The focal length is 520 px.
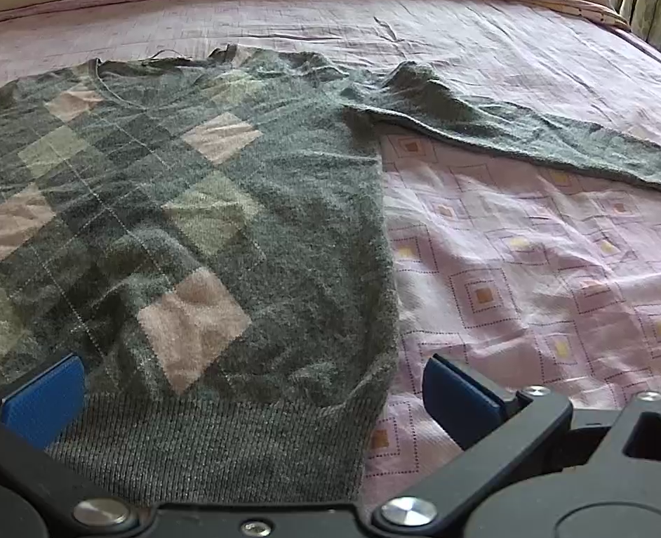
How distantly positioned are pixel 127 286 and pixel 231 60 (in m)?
0.334

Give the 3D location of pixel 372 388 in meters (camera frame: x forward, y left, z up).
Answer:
(0.247, -0.021, -0.057)

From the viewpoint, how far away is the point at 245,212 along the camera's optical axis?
338 mm

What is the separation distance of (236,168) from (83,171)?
11.9cm

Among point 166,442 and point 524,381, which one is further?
point 524,381

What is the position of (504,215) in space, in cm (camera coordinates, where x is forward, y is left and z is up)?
(35.7, -12.5, 3.6)

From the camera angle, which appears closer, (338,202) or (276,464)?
(276,464)

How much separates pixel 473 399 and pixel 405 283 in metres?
0.202

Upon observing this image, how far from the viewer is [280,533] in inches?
2.19

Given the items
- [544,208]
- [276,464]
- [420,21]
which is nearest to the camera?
[276,464]

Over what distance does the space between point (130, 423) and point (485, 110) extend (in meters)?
0.399

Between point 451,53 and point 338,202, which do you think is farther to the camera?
point 451,53

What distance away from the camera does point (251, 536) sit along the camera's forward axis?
0.179ft

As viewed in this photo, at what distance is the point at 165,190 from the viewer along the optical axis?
0.348 metres

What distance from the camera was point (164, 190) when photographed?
1.142ft

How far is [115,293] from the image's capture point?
280 millimetres

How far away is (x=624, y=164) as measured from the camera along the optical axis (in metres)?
0.413

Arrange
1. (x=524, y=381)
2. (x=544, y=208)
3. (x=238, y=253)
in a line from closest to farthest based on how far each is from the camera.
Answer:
(x=524, y=381), (x=238, y=253), (x=544, y=208)

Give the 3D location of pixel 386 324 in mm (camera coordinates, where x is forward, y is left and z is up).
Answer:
(272, -30, -29)

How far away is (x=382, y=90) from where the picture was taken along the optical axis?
47.9cm

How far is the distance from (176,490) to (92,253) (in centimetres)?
16.2

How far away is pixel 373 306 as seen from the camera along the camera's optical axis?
0.284 m

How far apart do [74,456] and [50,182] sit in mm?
223
